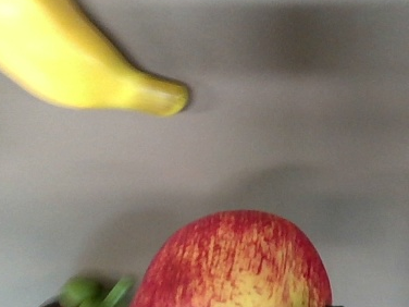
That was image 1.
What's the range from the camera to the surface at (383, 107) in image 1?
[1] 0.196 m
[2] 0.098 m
[1]
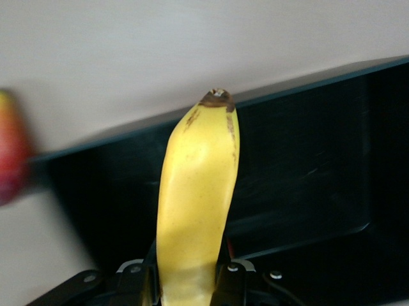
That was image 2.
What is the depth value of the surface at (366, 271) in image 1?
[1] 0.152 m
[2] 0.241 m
[2]
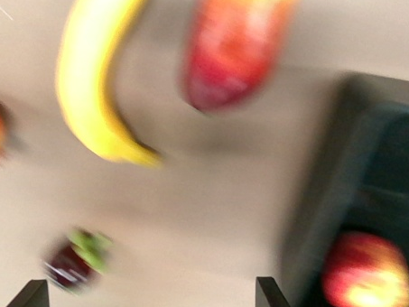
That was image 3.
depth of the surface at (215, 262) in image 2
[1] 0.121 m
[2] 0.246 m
[1]
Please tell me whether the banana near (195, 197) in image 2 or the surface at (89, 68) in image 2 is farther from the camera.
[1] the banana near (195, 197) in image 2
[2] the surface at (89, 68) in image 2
[2]
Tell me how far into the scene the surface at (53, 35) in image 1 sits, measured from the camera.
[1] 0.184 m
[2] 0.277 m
[1]
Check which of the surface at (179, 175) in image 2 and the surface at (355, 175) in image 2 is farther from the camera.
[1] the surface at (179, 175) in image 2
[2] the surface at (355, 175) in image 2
[2]
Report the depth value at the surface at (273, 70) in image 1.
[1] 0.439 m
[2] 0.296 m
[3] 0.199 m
[3]
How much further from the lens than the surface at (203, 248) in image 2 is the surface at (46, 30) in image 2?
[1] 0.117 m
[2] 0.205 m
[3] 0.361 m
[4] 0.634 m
[1]
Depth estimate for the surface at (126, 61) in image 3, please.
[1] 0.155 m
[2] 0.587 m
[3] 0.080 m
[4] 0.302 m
[4]
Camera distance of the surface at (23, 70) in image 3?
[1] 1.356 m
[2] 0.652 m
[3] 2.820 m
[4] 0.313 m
[4]
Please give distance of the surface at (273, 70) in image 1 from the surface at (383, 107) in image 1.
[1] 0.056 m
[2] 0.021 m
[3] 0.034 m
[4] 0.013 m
[1]
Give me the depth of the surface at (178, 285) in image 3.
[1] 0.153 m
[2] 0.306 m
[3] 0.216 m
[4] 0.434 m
[4]
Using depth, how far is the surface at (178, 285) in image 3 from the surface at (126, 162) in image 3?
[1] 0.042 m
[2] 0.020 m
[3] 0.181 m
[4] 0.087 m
[3]
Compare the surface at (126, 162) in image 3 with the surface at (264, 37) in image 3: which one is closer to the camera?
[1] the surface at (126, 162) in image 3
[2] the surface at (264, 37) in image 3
[2]
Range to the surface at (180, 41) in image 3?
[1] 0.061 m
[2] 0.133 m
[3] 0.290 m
[3]
